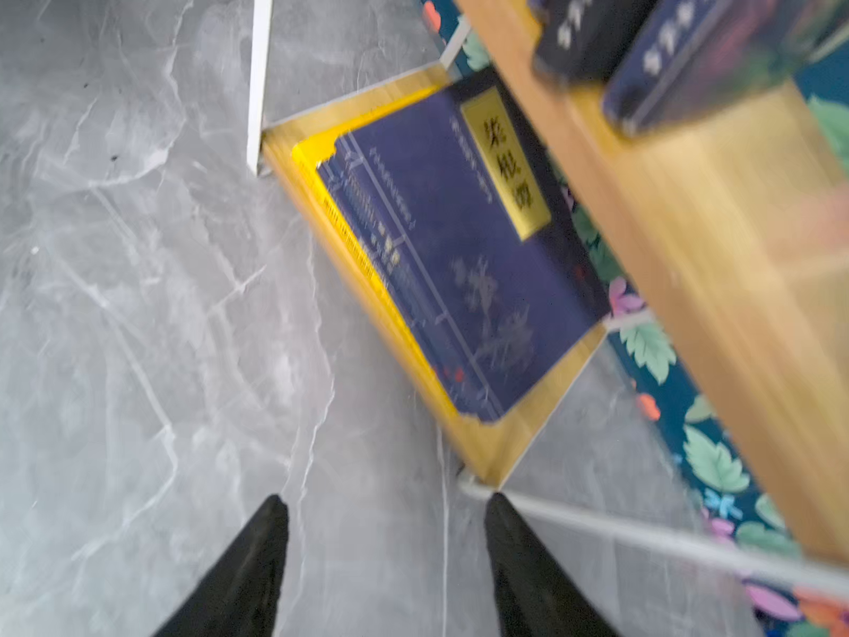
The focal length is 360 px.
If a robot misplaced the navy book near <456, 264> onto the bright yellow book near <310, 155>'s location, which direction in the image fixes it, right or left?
Right
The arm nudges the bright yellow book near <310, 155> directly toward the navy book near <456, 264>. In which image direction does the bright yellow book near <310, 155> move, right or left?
Right
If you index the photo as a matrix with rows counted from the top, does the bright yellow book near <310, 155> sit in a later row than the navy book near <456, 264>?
No
